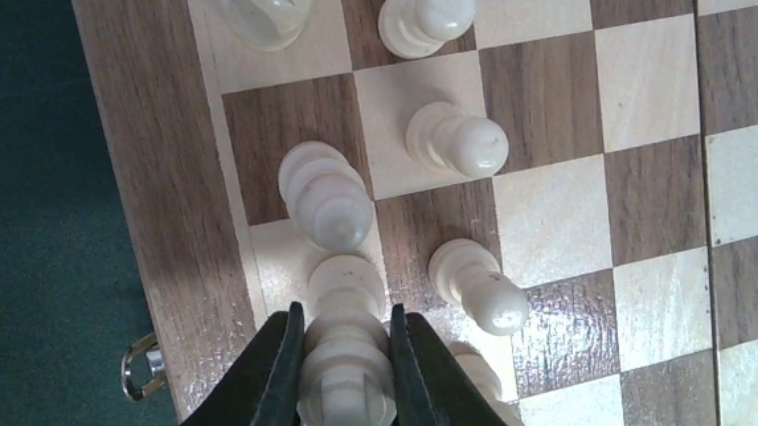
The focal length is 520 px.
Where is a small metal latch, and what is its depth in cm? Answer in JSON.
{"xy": [146, 347], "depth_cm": 13.0}
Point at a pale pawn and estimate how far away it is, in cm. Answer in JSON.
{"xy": [421, 16], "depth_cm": 9.3}
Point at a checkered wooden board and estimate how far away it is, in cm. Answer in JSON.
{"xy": [589, 53], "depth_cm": 12.5}
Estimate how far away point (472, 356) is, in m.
0.131
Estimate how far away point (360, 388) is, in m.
0.065
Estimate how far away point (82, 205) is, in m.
0.136
